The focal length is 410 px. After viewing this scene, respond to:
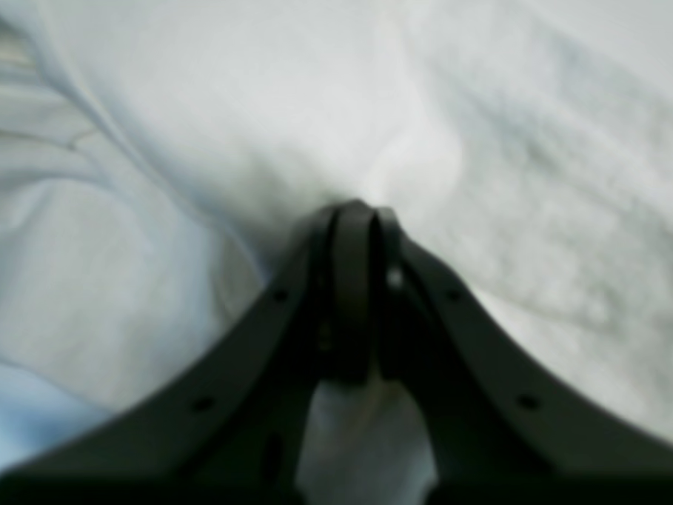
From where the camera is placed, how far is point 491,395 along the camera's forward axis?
0.058 metres

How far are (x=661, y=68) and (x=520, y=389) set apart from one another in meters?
0.138

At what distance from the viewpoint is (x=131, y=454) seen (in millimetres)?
51

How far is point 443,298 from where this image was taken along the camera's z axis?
8.1cm

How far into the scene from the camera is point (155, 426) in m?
0.056

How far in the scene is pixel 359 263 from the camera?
0.305 ft

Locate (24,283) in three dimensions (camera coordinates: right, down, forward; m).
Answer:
(-0.096, 0.010, 0.132)

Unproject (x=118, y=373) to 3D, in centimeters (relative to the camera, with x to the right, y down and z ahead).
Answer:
(-7.0, 3.9, 13.6)

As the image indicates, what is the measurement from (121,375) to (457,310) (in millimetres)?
114

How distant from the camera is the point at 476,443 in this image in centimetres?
6.4

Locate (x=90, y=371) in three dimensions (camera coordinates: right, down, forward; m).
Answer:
(-0.078, 0.038, 0.136)

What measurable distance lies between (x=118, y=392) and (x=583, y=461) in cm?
13.6

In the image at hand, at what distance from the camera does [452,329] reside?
7.3cm

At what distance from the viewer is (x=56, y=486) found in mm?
40

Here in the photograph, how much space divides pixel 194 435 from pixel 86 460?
1.2 centimetres

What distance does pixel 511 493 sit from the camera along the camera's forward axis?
0.120 feet

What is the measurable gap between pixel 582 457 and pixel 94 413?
144 mm

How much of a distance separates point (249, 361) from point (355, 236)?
0.127 feet
